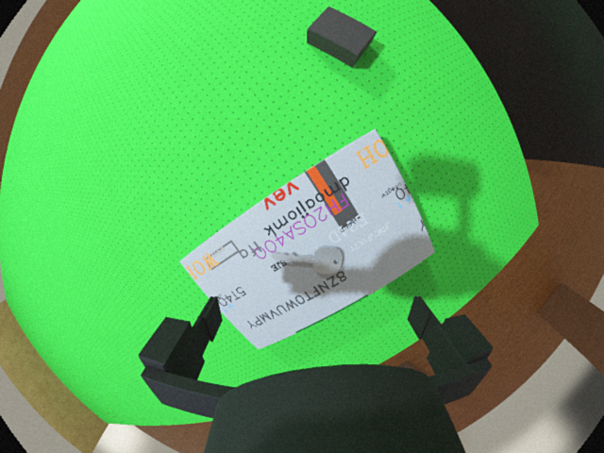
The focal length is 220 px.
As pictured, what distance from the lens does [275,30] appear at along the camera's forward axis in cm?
15.0

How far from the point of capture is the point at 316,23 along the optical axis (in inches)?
5.01

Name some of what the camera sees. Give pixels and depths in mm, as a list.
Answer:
- key (317, 260): 163 mm
- box (303, 221): 160 mm
- block (340, 36): 131 mm

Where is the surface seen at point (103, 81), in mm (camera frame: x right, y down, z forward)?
(-248, -181, 152)

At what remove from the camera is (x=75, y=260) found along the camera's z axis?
215 millimetres

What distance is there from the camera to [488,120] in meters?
0.167

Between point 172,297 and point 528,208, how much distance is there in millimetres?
481

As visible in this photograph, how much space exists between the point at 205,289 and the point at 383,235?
15.5 centimetres

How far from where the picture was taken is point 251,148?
0.595ft

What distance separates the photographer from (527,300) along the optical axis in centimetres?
109.1

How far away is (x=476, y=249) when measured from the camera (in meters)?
0.206

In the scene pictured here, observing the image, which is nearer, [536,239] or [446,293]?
[446,293]

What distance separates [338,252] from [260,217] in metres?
0.062

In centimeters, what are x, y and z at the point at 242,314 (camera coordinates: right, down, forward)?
(-5.3, 7.9, 18.2)

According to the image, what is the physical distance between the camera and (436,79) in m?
0.160

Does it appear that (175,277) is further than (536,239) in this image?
No

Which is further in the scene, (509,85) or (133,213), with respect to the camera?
(509,85)

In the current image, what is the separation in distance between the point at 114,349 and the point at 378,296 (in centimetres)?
46.1
